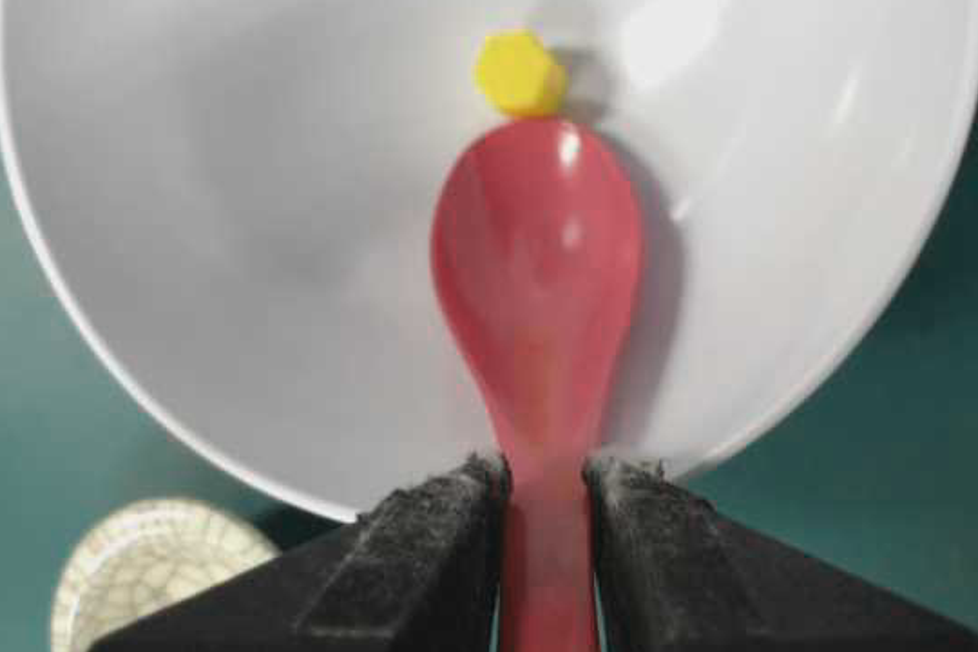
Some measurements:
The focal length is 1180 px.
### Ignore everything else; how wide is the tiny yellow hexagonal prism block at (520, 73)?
0.016 meters

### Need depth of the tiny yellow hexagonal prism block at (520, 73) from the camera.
0.201 meters

